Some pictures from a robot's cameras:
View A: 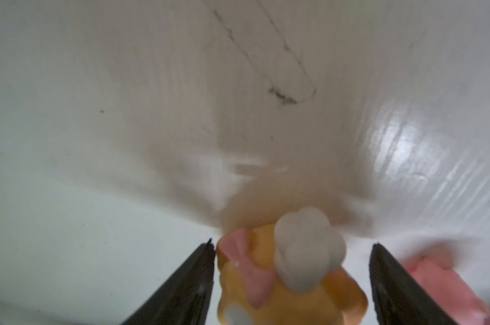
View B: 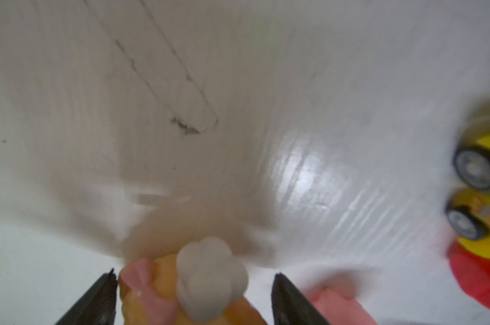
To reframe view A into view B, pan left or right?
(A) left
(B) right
(B)
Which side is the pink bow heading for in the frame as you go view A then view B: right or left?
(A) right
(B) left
(B)
